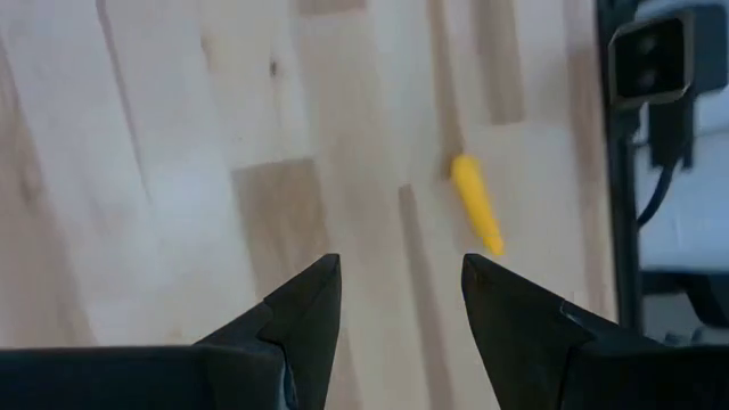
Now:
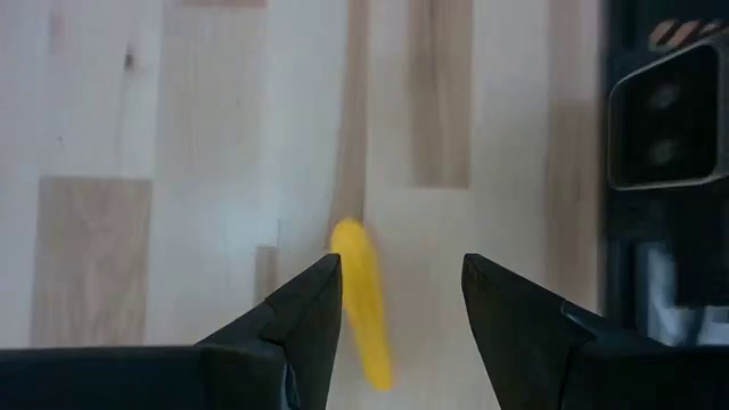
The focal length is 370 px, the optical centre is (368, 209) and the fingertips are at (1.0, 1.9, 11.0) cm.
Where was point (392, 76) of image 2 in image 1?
[464, 49]
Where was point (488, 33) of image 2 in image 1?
[523, 6]
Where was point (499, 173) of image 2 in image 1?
[542, 108]
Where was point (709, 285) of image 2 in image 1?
[674, 153]
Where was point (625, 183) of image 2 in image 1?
[621, 98]
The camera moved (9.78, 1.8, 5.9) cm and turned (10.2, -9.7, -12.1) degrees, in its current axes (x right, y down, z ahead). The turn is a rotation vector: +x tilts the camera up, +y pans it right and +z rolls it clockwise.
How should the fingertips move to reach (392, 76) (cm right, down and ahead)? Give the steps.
Match in image 1: (464, 49)
Lens distortion: small
With the camera's turn undone = (464, 49) rotated by (-10.2, 9.7, 12.1) degrees = (553, 144)
Disparity in x = 553 - 392 = 161 px
Pixels from centre = 553 - 368 = 185 px
Depth = (focal length × move right - pixels from centre × move ahead) / disparity = (370 × 9.78 - 185 × 5.9) / 161 = (3618.6 - 1091.5) / 161 = 2527.1 / 161 = 15.7 cm
Right of the camera = (x - centre x) × depth / focal length = (392 - 368) × 15.7 / 370 = 1.0 cm
Down from the camera = (y - centre y) × depth / focal length = (76 - 209) × 15.7 / 370 = -5.6 cm
From the fingertips = (right, down, depth) - fingertips = (1.0, -5.6, 15.7) - (1.0, 1.9, 11.0) = (0.0, -7.5, 4.7) cm
Would closing now pinch that exact spot? no
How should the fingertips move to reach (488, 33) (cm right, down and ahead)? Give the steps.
Match in image 1: (523, 6)
Lens distortion: small
With the camera's turn undone = (523, 6) rotated by (-10.2, 9.7, 12.1) degrees = (623, 113)
Disparity in x = 623 - 488 = 135 px
Pixels from centre = 623 - 368 = 255 px
Depth = (focal length × move right - pixels from centre × move ahead) / disparity = (370 × 9.78 - 255 × 5.9) / 135 = (3618.6 - 1504.5) / 135 = 2114.1 / 135 = 15.7 cm
Right of the camera = (x - centre x) × depth / focal length = (488 - 368) × 15.7 / 370 = 5.1 cm
Down from the camera = (y - centre y) × depth / focal length = (33 - 209) × 15.7 / 370 = -7.5 cm
From the fingertips = (right, down, depth) - fingertips = (5.1, -7.5, 15.7) - (1.0, 1.9, 11.0) = (4.1, -9.4, 4.7) cm
Would closing now pinch that exact spot? no
